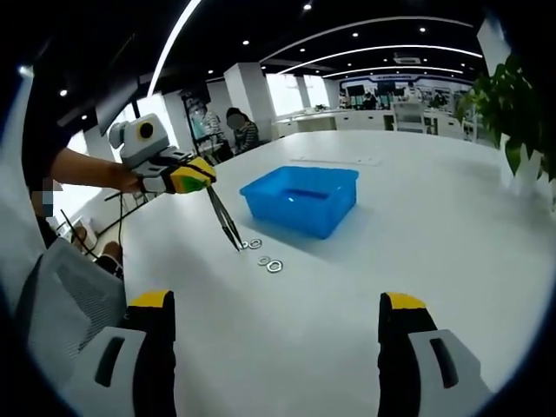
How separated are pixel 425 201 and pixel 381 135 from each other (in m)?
0.65

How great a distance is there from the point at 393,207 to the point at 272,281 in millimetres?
212

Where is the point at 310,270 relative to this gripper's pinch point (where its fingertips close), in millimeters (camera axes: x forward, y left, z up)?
(67, -31, -2)

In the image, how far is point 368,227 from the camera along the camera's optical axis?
0.23 metres

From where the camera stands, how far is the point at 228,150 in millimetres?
2403

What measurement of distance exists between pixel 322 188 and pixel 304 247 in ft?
0.46

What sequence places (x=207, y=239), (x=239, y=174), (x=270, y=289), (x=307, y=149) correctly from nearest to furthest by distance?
(x=270, y=289)
(x=207, y=239)
(x=239, y=174)
(x=307, y=149)

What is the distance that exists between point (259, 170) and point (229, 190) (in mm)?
141

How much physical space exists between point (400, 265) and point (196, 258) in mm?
273

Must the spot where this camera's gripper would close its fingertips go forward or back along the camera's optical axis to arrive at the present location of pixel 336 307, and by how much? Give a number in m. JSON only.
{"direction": "forward", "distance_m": 0.020}

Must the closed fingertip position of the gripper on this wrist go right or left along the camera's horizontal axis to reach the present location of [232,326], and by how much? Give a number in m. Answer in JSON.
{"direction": "left", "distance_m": 0.049}

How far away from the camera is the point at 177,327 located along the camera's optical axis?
0.15 m

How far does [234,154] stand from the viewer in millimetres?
2356

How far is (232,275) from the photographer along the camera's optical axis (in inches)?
8.35

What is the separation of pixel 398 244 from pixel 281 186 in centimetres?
25.0

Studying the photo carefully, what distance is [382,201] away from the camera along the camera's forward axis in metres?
0.27

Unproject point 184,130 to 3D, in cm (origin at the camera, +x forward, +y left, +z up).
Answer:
(376.5, 231.5, 200.2)

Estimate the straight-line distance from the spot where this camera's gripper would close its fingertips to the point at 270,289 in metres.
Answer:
0.06

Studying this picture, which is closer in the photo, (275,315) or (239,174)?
(275,315)

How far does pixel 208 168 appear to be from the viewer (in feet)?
0.63

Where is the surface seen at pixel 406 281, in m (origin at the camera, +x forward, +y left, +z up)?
(0.140, -0.126, -0.069)

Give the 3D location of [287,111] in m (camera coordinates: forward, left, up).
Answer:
(5.087, -0.281, 3.119)

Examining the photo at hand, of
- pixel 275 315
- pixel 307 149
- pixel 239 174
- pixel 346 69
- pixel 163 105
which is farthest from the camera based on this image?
pixel 346 69

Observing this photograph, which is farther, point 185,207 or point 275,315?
point 185,207

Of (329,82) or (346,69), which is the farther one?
(329,82)

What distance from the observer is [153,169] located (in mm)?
190

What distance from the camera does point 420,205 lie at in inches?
9.08
